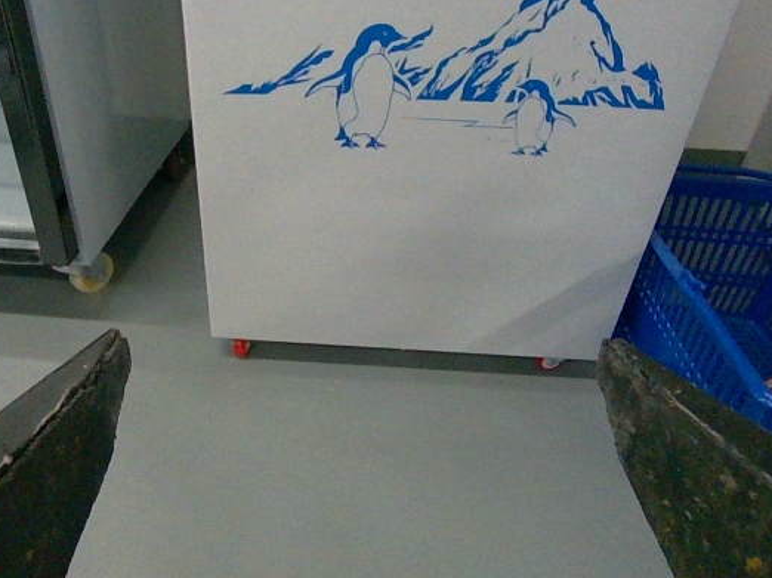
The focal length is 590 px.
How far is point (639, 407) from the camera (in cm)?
8.8
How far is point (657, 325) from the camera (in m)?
0.67
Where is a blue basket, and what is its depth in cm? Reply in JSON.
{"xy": [703, 311], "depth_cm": 58.8}
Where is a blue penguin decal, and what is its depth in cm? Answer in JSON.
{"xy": [536, 113], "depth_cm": 58.3}
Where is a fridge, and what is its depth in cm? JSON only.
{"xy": [450, 67], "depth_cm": 56.7}
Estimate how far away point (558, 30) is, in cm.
54.2
